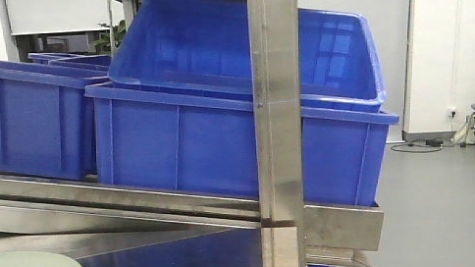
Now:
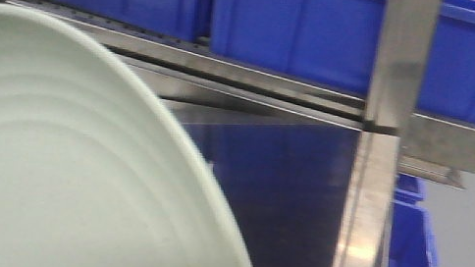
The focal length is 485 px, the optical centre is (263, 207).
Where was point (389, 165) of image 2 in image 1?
[291, 252]
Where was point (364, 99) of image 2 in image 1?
[257, 200]
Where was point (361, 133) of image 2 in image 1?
[261, 230]
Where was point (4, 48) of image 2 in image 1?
out of view
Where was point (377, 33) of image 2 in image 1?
[255, 141]
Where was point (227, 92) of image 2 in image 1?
[123, 216]
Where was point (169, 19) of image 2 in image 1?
[54, 162]
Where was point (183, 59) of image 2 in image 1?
[70, 193]
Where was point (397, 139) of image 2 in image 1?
[295, 229]
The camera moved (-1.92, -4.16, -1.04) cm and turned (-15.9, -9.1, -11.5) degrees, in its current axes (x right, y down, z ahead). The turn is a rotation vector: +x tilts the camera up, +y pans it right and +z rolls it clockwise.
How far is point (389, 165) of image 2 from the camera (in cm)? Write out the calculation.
Match in image 1: (291, 252)
Lens distortion: small
Corrected for the turn = (291, 252) rotated by (15.9, 9.1, 11.5) degrees = (374, 129)
Disparity in y = 129 - 165 = -36 px
Pixels from centre = 129 - 207 = -78 px
Depth = (focal length * move down - pixels from centre * move ahead) / disparity = (485 * (-4.16) - (-78) * (-1.04)) / (-36) = (-2017.6 - 81.12) / (-36) = -2098.72 / (-36) = 58.3 cm
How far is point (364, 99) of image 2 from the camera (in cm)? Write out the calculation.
Match in image 1: (257, 200)
Lens distortion: small
Corrected for the turn = (257, 200) rotated by (15.9, 9.1, 11.5) degrees = (352, 68)
Disparity in y = 68 - 99 = -31 px
Pixels from centre = 68 - 207 = -139 px
Depth = (focal length * move down - pixels from centre * move ahead) / disparity = (485 * (-4.16) - (-139) * (-1.04)) / (-31) = (-2017.6 - 144.56) / (-31) = -2162.16 / (-31) = 69.7 cm
